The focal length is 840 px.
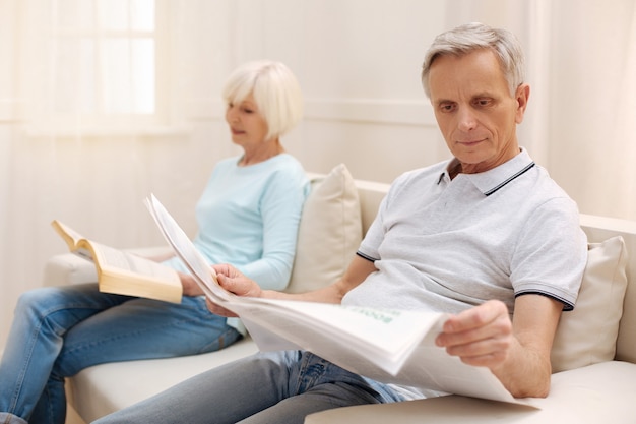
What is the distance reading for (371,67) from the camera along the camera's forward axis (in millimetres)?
3201

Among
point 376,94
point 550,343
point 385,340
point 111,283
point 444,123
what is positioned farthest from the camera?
point 376,94

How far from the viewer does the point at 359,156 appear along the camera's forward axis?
3357 millimetres

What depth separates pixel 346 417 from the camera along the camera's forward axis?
118 cm

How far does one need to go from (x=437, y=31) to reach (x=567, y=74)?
0.76m

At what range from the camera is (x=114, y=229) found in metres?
3.39

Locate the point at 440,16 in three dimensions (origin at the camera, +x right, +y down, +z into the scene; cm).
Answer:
(41, -65, 282)

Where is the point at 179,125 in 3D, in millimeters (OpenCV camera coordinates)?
(-569, -354, 3457)

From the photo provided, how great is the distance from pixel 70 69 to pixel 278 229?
1392mm

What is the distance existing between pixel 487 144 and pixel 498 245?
0.20 metres

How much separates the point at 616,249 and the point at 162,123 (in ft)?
7.61

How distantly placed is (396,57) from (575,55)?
0.99m

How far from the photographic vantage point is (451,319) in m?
1.03

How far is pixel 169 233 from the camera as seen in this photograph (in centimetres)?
132

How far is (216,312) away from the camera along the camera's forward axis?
59.6 inches

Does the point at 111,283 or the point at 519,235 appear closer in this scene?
the point at 519,235

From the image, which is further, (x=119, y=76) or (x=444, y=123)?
(x=119, y=76)

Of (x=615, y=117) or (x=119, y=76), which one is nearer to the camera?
(x=615, y=117)

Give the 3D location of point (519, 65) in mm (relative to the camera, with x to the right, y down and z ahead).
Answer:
(365, -264, 1524)

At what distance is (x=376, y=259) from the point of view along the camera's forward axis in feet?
5.76

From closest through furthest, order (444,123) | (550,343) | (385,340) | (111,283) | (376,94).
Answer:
(385,340), (550,343), (444,123), (111,283), (376,94)

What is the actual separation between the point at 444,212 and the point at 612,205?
70 cm

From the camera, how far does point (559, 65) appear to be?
2188 millimetres
